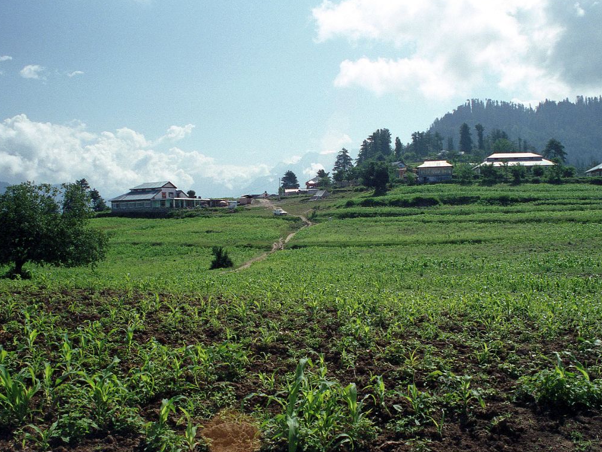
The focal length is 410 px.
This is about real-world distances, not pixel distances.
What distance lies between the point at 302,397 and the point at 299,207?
7169 centimetres

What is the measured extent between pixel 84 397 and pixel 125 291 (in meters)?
5.04

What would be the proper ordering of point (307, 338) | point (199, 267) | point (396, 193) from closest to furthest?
point (307, 338) < point (199, 267) < point (396, 193)

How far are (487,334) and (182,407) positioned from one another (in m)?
5.70

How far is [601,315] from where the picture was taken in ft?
29.7

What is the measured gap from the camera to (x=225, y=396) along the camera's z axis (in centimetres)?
602

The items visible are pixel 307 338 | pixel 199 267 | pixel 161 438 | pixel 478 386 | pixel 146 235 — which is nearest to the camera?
pixel 161 438

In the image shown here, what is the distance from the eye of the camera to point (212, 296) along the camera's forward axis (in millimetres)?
10572

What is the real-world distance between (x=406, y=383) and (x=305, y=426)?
6.36 feet

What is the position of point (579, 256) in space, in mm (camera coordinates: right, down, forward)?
(16852, 1838, 24860)

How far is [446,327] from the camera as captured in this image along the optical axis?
27.8ft

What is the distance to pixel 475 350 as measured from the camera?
729 cm

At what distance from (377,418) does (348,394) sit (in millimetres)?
716

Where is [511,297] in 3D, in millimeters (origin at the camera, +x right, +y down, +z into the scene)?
(6570, 2215, 12832)

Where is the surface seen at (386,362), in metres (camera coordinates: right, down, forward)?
(1.42, 2.27, 6.84)

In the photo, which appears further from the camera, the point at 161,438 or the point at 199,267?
the point at 199,267

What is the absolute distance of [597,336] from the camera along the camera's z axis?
25.4 ft

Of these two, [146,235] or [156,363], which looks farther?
[146,235]

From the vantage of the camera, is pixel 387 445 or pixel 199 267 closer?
pixel 387 445

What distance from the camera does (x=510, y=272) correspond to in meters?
21.1

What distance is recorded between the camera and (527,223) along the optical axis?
140 ft

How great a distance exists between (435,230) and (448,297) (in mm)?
32256

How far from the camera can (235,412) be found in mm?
5753
